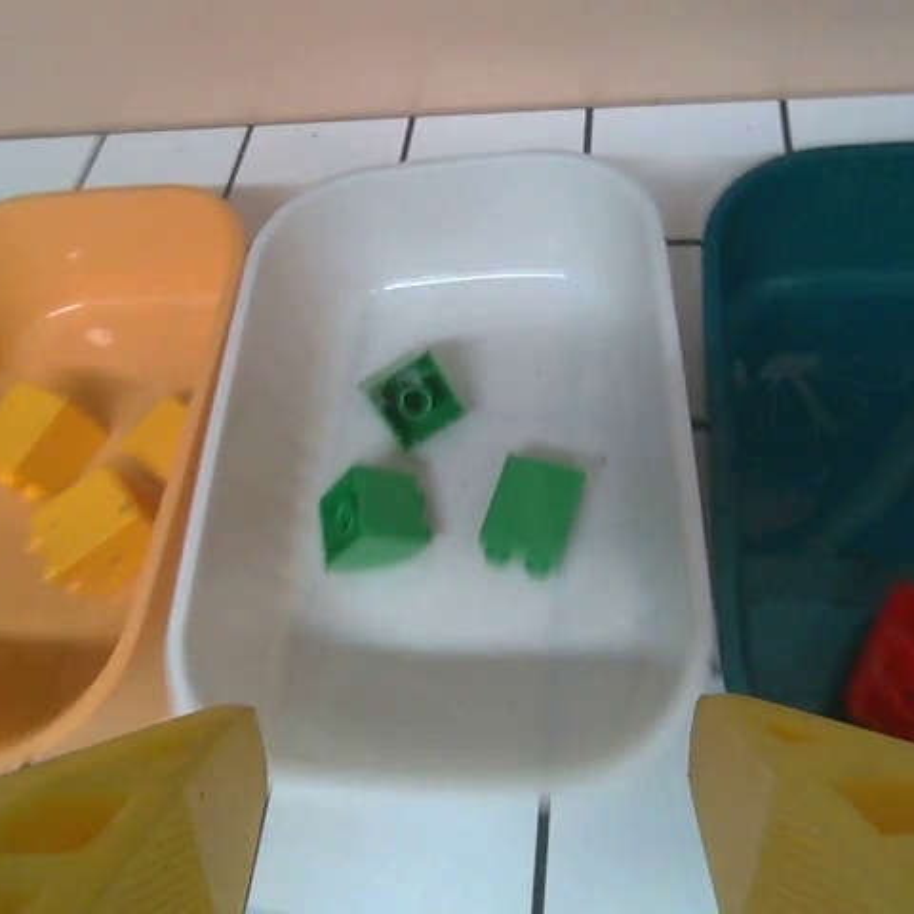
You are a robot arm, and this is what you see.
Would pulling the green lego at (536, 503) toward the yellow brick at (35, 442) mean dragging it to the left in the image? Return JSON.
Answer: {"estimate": "yes"}
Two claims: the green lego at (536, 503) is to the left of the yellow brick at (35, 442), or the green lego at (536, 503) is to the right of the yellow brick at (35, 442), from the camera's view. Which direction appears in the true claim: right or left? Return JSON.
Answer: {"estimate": "right"}
